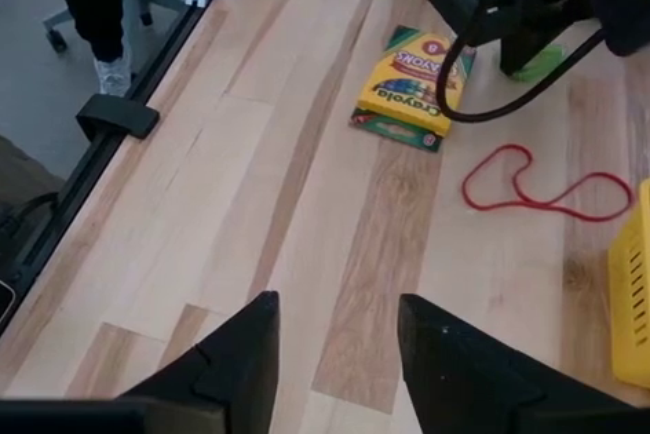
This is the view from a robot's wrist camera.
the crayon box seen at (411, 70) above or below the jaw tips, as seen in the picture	above
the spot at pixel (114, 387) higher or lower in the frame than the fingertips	lower
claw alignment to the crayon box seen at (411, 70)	right 7.9 cm, then up 5.3 cm
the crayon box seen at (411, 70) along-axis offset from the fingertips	28.2 cm
